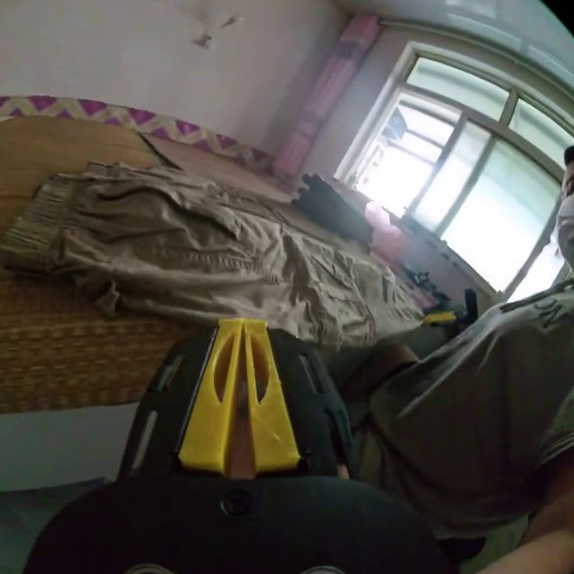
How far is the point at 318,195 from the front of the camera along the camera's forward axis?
1199mm

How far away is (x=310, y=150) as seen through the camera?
7.783 ft

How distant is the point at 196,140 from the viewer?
1897mm

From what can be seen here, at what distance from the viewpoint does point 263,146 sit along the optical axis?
241.3cm

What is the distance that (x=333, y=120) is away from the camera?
2.20 meters

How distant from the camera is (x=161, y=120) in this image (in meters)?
1.57

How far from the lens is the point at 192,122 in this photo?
1.77 m

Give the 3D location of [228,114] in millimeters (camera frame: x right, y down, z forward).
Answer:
(-473, -1646, 1931)

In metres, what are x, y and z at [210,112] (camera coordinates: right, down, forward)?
(-0.609, -1.600, 1.812)

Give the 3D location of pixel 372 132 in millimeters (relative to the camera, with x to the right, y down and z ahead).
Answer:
(894, -1544, 2112)

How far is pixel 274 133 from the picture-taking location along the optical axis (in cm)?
237.6

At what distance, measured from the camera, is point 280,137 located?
2.44 m
